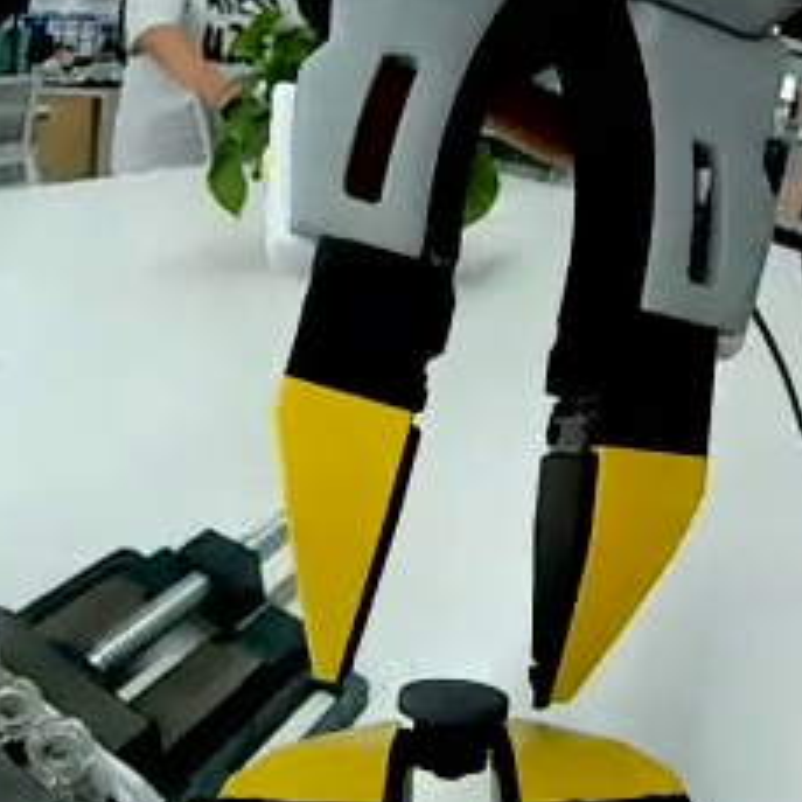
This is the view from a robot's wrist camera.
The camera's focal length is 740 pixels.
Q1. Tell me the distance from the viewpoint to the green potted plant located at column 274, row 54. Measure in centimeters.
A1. around 71.8 cm

